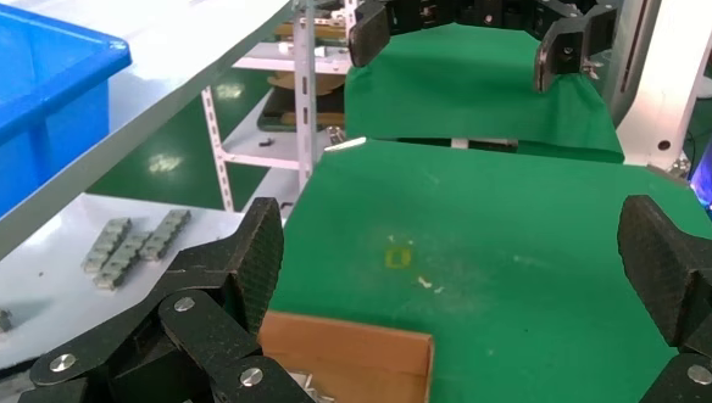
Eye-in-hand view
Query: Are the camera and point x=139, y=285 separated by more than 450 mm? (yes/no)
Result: yes
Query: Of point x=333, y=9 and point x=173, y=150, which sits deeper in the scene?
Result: point x=173, y=150
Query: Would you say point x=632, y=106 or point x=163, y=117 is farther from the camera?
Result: point x=632, y=106
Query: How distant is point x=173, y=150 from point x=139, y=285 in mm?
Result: 1849 mm
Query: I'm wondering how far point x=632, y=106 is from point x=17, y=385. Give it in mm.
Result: 1851 mm
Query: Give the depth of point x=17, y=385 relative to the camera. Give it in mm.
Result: 671 mm
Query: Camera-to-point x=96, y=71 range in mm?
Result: 331 mm
